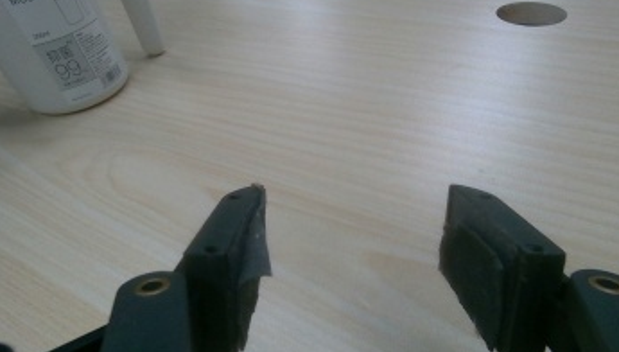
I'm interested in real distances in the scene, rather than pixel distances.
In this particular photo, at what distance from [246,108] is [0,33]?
0.137 m

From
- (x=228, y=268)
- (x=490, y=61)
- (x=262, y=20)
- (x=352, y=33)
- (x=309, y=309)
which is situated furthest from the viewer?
(x=262, y=20)

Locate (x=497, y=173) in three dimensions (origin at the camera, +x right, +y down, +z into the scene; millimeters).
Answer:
(80, -1, 162)

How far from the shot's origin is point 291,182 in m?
0.179

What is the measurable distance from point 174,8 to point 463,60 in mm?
289

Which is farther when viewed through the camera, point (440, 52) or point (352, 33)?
point (352, 33)

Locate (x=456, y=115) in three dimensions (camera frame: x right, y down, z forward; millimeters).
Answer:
(75, -30, 196)

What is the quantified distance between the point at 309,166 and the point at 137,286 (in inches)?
5.03

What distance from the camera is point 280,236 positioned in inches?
6.17

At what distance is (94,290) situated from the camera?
15.1 cm

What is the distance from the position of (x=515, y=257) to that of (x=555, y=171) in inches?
4.50

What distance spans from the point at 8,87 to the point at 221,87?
17.8 centimetres

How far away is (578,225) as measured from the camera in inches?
5.37

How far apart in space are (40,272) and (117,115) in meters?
0.116

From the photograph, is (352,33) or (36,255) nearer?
(36,255)

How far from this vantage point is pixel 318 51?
276 mm

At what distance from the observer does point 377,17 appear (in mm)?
306

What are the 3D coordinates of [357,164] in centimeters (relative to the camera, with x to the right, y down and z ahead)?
(2.3, -0.5, 18.1)

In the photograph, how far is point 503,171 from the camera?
0.162m

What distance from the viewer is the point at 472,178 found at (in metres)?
0.162

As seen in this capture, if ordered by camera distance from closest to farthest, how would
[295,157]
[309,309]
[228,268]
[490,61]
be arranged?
[228,268]
[309,309]
[295,157]
[490,61]

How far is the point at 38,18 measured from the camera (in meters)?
0.216
